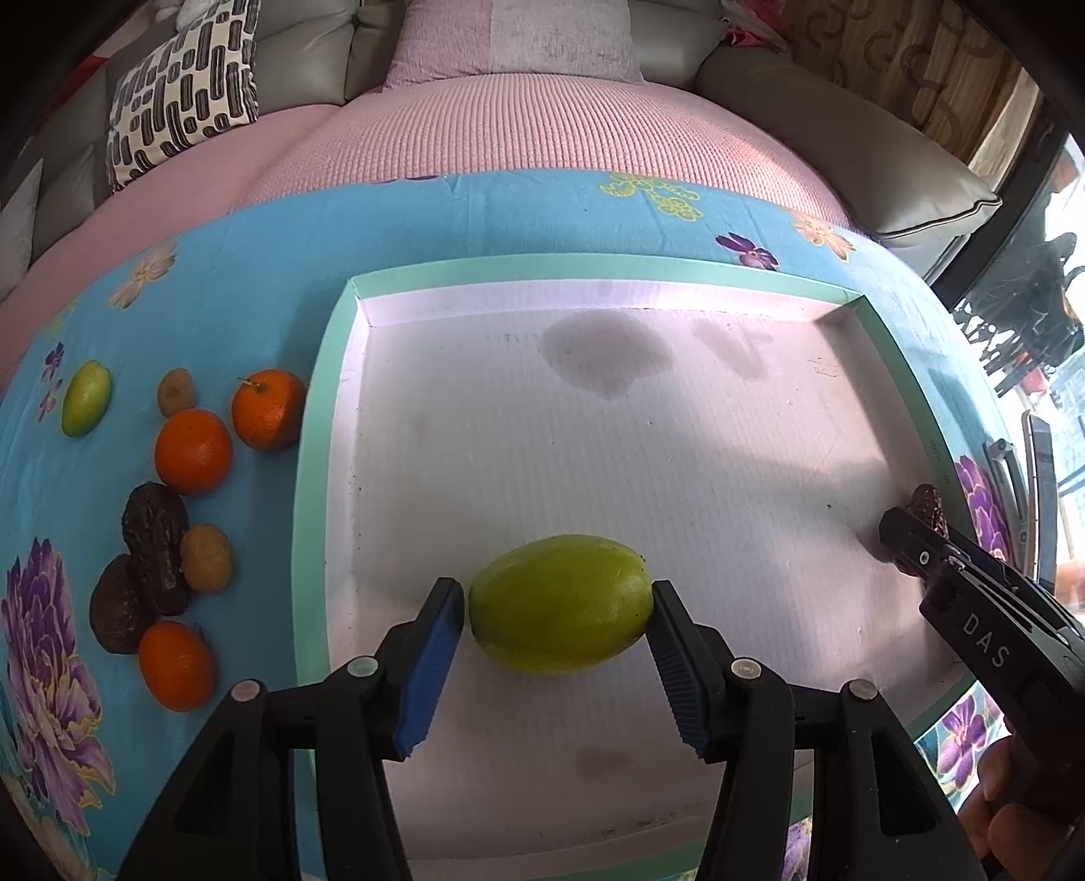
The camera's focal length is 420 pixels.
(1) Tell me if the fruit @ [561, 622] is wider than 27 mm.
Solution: Yes
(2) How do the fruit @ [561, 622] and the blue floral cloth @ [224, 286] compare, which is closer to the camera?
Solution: fruit
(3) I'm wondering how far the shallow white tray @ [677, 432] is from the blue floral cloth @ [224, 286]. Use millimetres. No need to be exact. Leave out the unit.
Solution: 290
